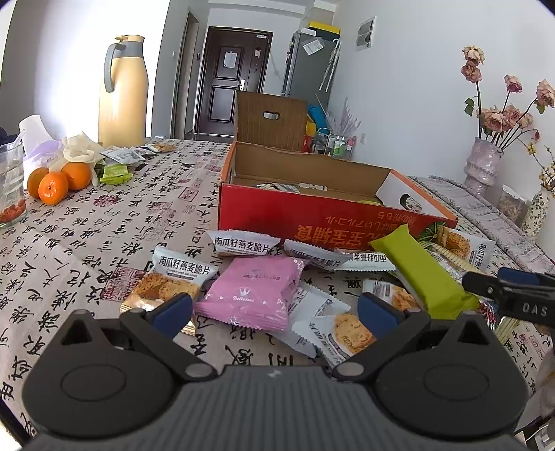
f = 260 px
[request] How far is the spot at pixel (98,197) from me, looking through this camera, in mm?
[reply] 332
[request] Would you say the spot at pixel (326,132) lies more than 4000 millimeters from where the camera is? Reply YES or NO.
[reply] NO.
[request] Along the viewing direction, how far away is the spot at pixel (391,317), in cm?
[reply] 10.0
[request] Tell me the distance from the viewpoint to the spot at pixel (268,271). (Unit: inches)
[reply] 8.3
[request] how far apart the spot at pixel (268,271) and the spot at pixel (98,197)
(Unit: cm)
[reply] 30.6
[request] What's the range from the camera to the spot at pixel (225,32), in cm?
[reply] 359.5
